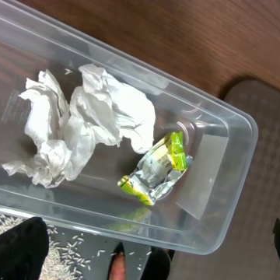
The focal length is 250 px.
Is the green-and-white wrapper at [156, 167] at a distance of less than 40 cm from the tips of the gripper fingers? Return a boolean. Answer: true
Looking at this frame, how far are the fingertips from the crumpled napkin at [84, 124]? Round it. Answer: ~15 cm
